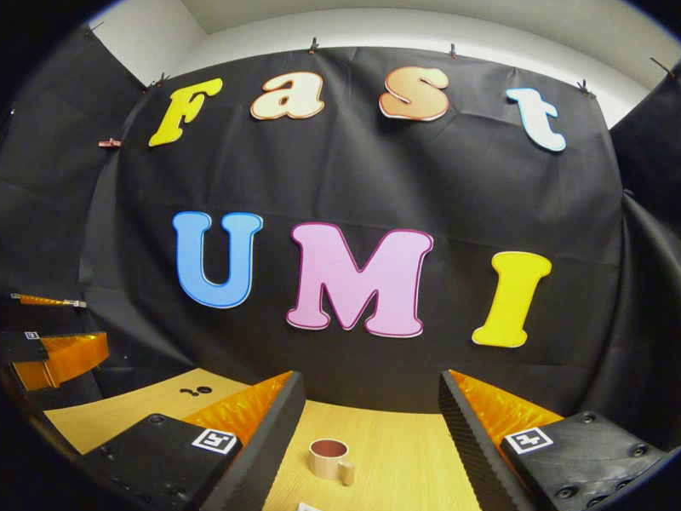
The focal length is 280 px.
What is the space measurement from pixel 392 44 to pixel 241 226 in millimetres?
850

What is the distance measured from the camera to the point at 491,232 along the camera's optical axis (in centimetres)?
59.4

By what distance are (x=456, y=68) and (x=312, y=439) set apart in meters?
1.25

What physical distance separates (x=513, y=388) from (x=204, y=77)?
5.209ft

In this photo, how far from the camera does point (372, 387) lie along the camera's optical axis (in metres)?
0.68

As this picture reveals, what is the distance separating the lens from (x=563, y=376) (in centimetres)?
54.4

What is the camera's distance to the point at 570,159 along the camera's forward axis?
52.8 centimetres

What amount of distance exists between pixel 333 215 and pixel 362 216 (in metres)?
0.07

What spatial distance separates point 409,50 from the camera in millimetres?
620

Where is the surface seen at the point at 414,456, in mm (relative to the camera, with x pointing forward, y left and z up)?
(451, -150, -529)

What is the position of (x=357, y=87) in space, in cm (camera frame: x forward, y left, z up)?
(65.6, -3.5, 55.2)

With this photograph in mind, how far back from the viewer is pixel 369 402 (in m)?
0.69

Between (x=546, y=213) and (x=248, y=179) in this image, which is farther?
(x=248, y=179)

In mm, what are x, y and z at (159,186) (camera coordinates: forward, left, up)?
(753, 620, 254)

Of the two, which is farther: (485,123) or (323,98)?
(323,98)

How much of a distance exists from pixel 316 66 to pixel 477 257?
0.80 meters

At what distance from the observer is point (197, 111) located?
2.363 ft

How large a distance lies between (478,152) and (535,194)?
19.5cm

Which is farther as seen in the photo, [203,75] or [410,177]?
[203,75]

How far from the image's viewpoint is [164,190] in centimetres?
74.8

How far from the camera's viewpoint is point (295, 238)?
68.9 cm
